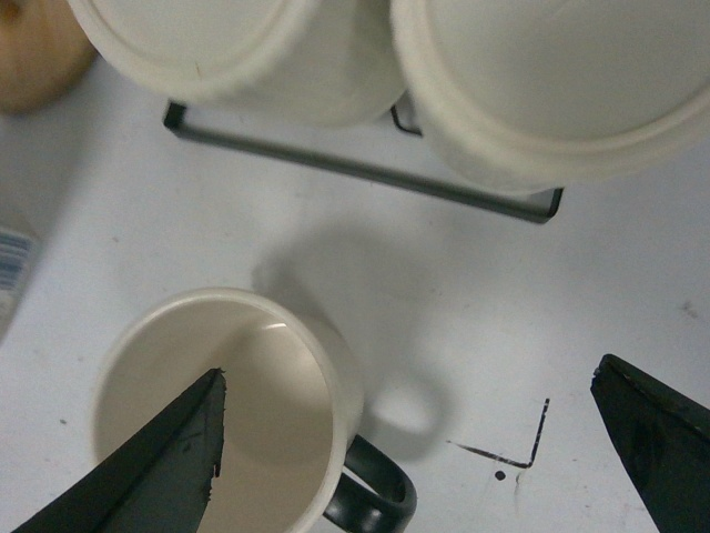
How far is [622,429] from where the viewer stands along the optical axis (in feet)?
0.295

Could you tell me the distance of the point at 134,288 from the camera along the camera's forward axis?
25.7cm

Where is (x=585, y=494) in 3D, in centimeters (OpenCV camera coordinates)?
(11.0, 10.7, 20.9)

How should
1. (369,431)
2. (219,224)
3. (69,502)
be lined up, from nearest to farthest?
(69,502) < (369,431) < (219,224)

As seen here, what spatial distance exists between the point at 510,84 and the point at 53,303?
0.932ft

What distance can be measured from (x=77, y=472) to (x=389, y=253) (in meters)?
0.216

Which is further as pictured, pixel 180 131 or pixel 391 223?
pixel 180 131

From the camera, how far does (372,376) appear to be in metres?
0.231

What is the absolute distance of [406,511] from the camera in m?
0.164

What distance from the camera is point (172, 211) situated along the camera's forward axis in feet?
0.854

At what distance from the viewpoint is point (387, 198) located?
0.243 m

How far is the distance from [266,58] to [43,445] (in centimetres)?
26.9

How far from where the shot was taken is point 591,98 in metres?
0.084

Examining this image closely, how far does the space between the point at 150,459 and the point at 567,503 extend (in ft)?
0.688

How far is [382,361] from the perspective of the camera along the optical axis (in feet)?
0.758

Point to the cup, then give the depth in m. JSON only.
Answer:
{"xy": [272, 416], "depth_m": 0.231}

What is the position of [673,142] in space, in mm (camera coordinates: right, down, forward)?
(61, -25, 84)

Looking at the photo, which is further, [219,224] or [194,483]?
[219,224]
